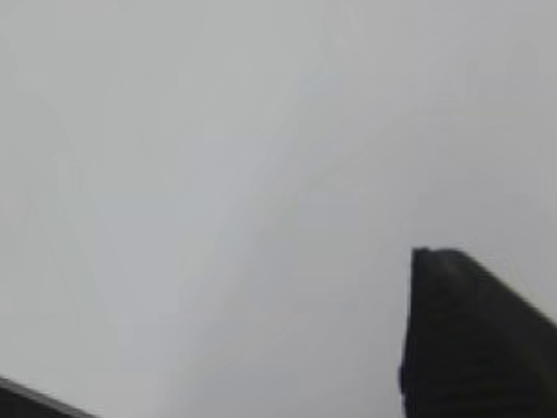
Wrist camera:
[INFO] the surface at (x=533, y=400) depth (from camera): 8.9 centimetres
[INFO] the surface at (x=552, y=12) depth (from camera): 42.7 centimetres
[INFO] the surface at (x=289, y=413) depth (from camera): 33.8 centimetres
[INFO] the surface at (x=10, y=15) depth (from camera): 39.7 centimetres
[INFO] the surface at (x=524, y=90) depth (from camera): 40.7 centimetres
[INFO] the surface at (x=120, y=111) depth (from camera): 38.3 centimetres
